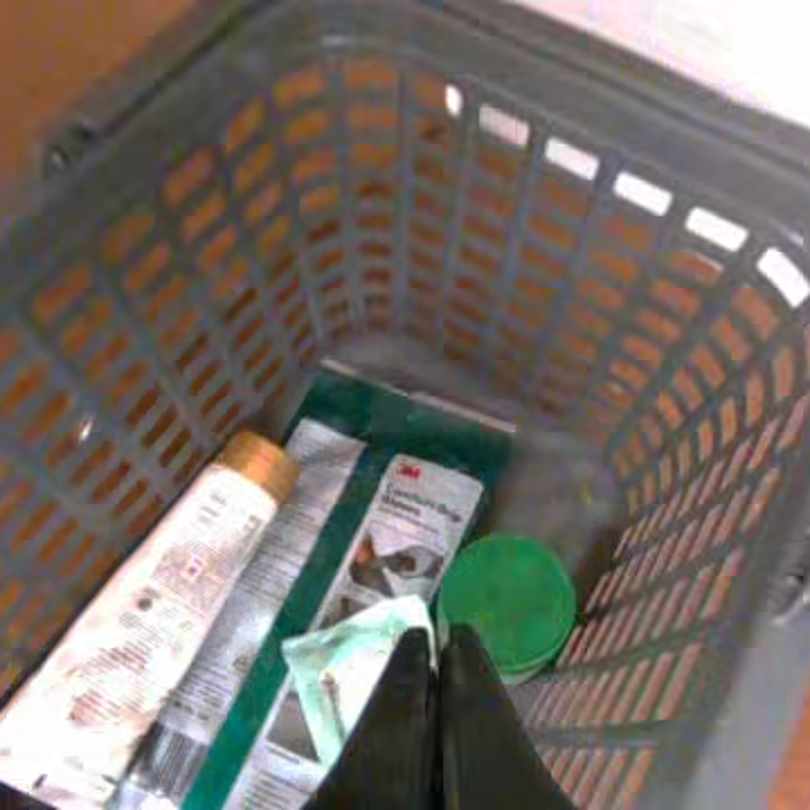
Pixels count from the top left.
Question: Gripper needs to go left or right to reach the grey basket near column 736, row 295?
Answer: Right.

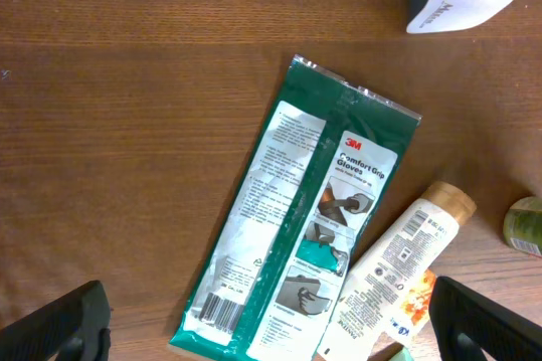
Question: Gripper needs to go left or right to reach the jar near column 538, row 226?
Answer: Right.

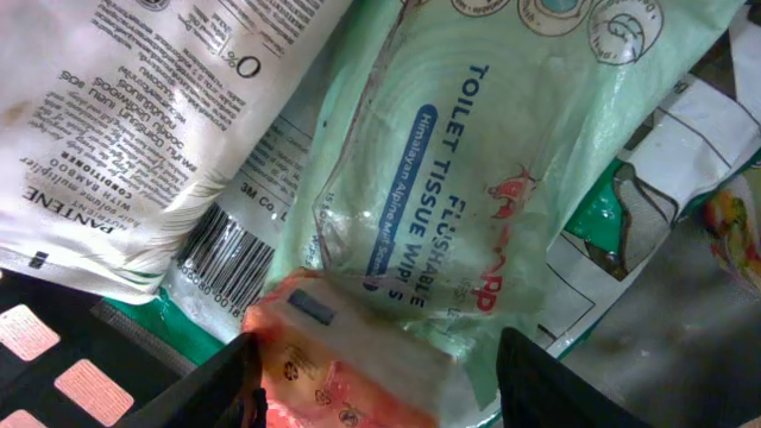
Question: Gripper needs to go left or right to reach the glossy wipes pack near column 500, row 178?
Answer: Right.

